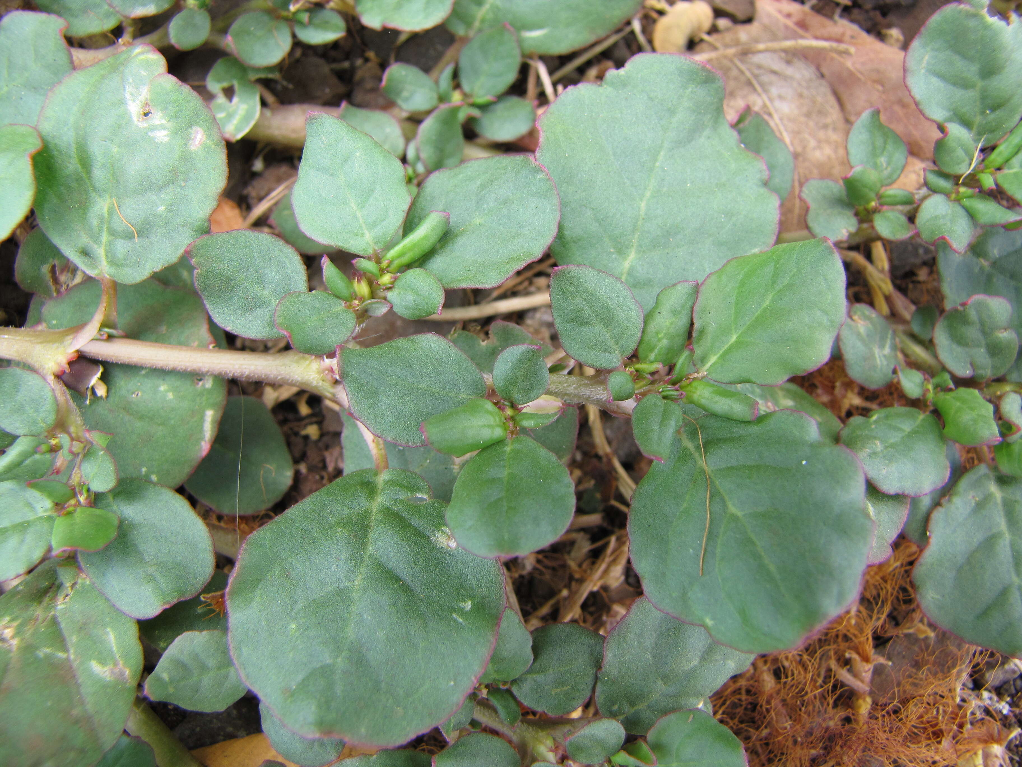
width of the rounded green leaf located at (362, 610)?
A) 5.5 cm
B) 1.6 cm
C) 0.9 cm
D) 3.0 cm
D)
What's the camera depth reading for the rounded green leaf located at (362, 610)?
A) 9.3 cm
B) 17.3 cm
A)
